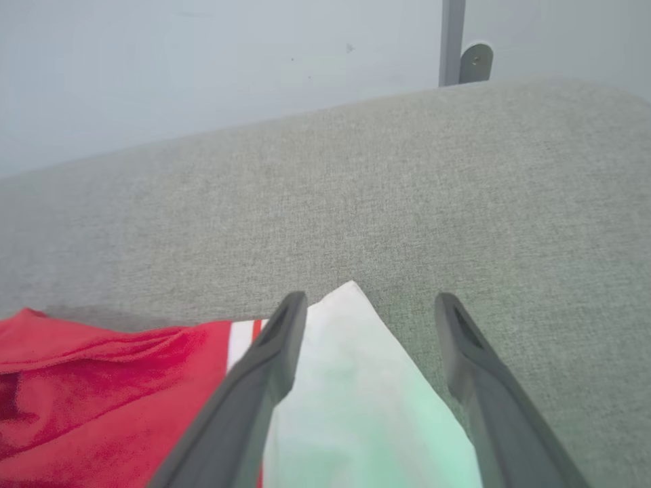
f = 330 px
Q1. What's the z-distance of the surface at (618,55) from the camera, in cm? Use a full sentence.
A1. Looking through the camera, the surface at (618,55) is about 41.1 centimeters away.

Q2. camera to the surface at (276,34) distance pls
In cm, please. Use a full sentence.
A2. Seen from the camera, the surface at (276,34) lies at a depth of 35.1 centimeters.

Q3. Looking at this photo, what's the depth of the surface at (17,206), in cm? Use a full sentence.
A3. The depth of the surface at (17,206) is 27.1 centimeters.

